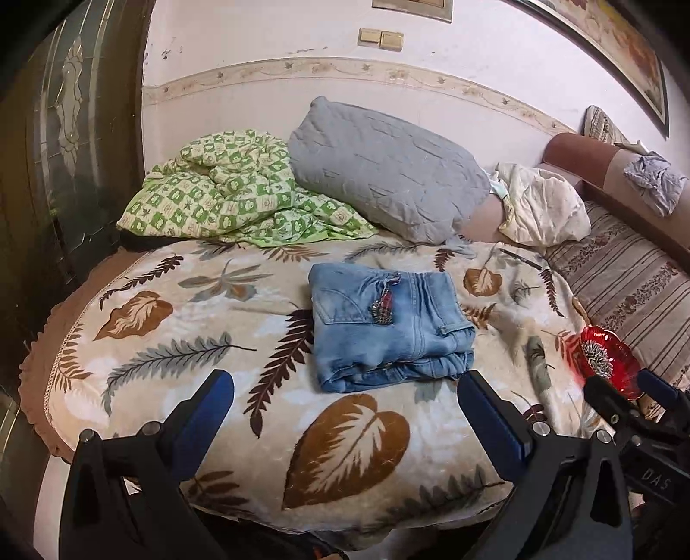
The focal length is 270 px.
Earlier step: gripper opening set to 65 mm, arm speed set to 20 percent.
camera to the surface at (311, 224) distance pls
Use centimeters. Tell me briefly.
I'd say 64.1 cm.
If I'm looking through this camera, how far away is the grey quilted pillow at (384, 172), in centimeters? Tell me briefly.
63.0 cm, roughly.
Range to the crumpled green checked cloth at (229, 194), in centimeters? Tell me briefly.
Close to 59.3 cm.
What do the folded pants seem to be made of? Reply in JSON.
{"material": "denim"}
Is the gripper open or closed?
The gripper is open, with its two fingers spread wide apart.
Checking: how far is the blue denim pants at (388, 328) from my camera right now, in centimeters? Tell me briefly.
Somewhere near 30.8 cm.
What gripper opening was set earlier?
The gripper opening was set to 65 mm.
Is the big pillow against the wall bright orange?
No, the big pillow against the wall is grey.
